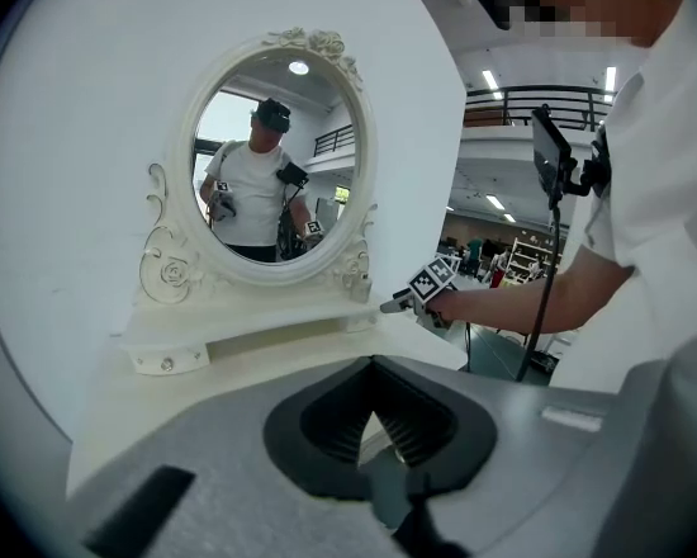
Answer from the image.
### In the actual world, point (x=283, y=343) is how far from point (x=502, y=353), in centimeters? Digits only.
265.1

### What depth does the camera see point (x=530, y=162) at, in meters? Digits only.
1.941

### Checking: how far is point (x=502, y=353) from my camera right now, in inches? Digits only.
75.6

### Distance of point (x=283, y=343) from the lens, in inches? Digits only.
21.4

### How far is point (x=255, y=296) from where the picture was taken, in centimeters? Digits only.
52.6

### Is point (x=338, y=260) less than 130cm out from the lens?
yes

